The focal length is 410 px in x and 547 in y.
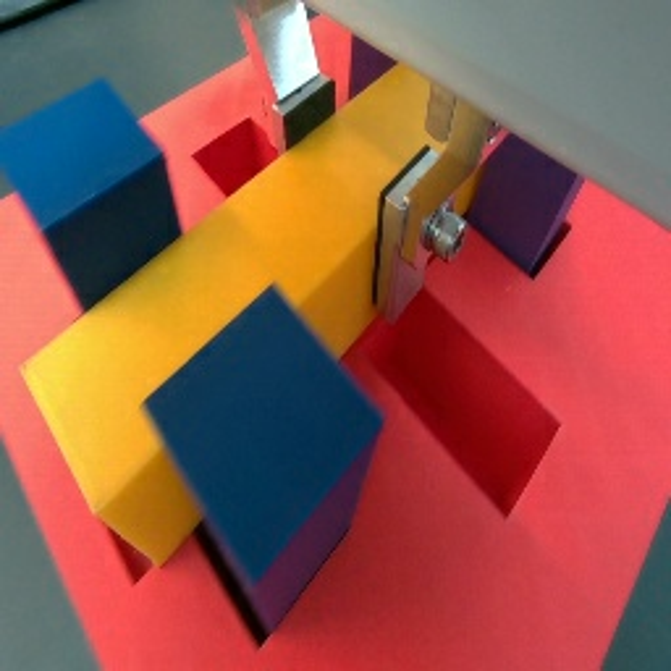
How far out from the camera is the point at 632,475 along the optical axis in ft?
0.41

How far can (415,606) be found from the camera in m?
0.11

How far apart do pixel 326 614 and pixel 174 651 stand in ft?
0.13

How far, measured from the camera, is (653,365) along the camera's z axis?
0.14 m

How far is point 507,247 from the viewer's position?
0.16 metres

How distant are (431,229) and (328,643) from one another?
8.5 centimetres

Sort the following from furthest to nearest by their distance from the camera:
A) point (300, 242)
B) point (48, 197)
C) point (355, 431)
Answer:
point (300, 242) → point (48, 197) → point (355, 431)

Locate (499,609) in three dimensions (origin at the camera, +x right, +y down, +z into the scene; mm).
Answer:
(46, 55, 108)

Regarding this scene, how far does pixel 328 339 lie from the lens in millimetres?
127

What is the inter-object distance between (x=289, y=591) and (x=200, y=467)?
1.38 inches

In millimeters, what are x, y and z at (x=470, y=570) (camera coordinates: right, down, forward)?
(39, 49, 112)

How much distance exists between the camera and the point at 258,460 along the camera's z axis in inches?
2.62

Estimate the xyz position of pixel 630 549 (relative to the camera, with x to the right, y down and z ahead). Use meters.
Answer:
(0.087, 0.046, 0.116)

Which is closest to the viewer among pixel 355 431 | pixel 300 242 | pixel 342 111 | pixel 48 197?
pixel 355 431

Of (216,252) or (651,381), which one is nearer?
(216,252)

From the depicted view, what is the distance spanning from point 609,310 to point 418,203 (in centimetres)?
9.7

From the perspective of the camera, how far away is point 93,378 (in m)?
0.09

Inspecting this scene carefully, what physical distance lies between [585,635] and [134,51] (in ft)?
1.22

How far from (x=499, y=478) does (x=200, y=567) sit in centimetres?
12.1

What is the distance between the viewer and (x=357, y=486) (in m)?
0.08

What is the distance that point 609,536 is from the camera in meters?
0.12

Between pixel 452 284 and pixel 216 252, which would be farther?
pixel 452 284

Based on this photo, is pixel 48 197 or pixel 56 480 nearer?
pixel 48 197
